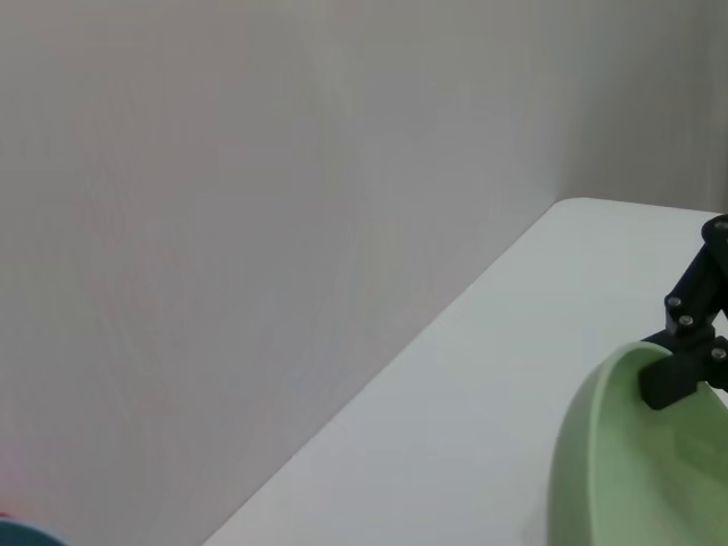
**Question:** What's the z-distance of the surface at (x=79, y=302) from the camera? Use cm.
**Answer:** Approximately 40.7 cm.

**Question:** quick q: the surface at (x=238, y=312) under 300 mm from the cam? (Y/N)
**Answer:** N.

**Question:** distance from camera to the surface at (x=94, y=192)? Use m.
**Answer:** Approximately 0.398 m.

